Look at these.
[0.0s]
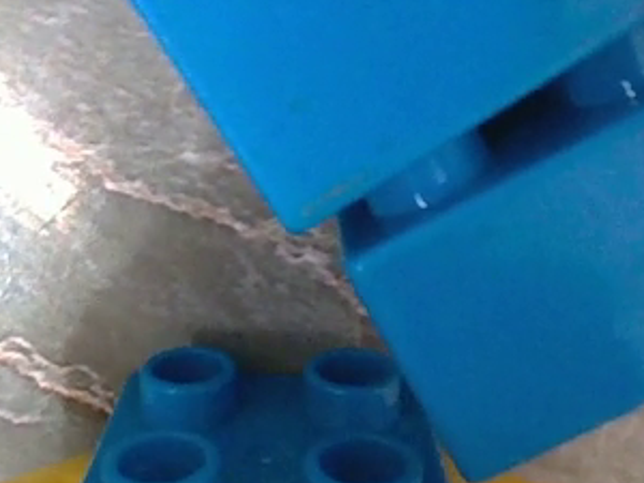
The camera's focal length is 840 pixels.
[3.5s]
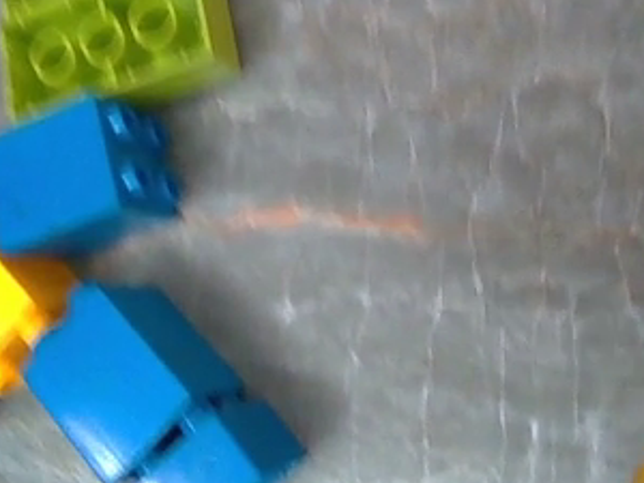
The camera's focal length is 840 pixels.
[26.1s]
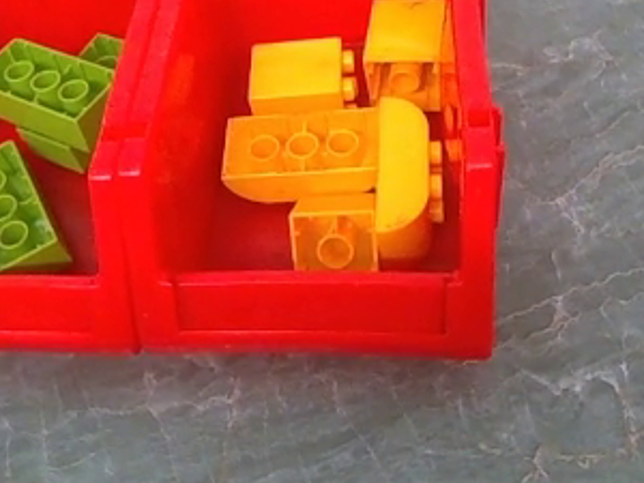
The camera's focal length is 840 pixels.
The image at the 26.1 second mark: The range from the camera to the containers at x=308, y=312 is 281 mm.
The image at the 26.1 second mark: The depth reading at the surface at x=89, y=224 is 357 mm.
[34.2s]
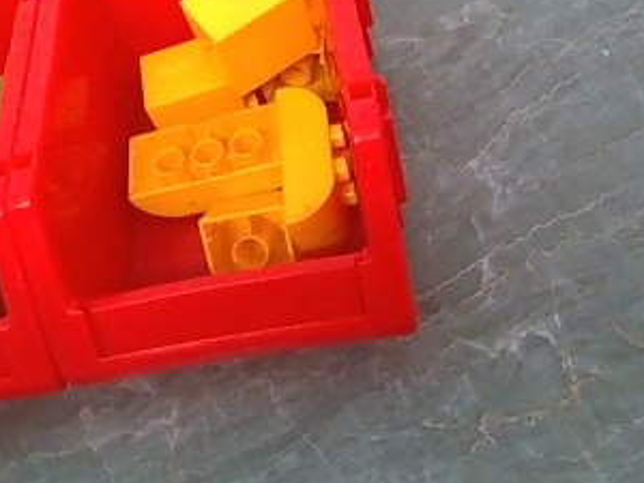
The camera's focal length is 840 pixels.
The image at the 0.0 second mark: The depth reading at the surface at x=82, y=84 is 81 mm.
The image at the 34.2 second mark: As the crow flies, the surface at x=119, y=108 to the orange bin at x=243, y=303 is 122 mm.
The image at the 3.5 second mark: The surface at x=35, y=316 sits 215 mm from the camera.
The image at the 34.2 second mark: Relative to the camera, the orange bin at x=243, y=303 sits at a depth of 270 mm.
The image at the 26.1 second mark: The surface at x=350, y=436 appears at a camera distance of 298 mm.
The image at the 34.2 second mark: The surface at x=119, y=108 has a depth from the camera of 345 mm.
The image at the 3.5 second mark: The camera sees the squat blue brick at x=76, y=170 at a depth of 211 mm.
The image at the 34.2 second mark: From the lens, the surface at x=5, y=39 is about 369 mm away.
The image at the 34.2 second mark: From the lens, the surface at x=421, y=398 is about 285 mm away.
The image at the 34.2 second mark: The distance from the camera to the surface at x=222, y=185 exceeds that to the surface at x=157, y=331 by 46 mm.
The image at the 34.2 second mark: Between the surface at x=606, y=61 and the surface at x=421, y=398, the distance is 160 mm.
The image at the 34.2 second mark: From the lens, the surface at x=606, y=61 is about 340 mm away.
